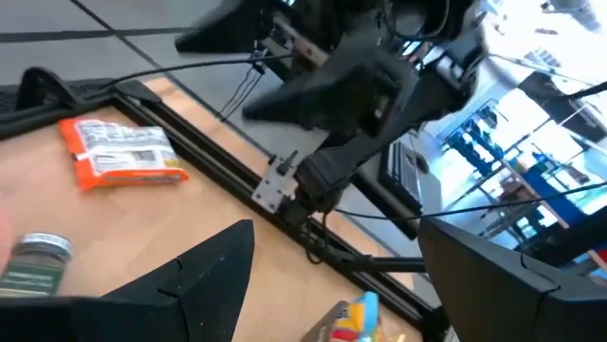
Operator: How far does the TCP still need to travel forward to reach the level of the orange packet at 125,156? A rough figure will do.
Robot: 12 inches
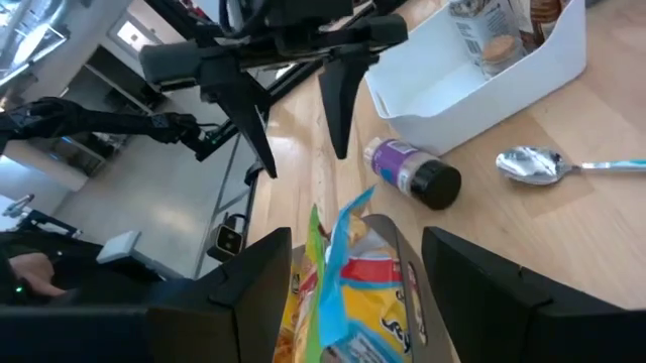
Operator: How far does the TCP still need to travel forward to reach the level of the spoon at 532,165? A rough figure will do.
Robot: 6 inches
